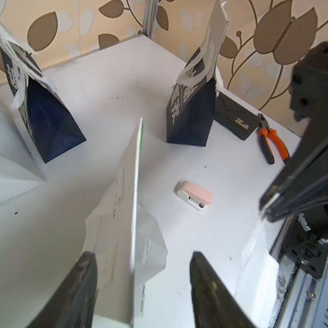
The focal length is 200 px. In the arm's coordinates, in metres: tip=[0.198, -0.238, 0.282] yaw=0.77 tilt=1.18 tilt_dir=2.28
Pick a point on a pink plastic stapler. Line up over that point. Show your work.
Pink plastic stapler: pixel (193, 194)
Spot straight below the gripper: (114, 310)
Offset right in the image: about 0.137 m
Offset up in the image: about 0.168 m
Image right, in the arm's axes = (cos(yaw), sin(yaw)) = (cos(0.77), sin(0.77)) = (0.718, 0.696)
Image up, in the arm's axes = (-sin(yaw), cos(yaw)) = (-0.696, 0.718)
Move = offset right * image right + offset up * image up = 0.137 * (0.718, 0.696) + 0.168 * (-0.696, 0.718) = (-0.019, 0.216) m
Goal = tip + move = (0.198, -0.238) + (-0.019, 0.216) = (0.179, -0.022) m
Length of the move = sqrt((-0.019)^2 + 0.216^2) = 0.217 m
Lined up to begin with (within 0.02 m)? 0.217 >= 0.02, so no
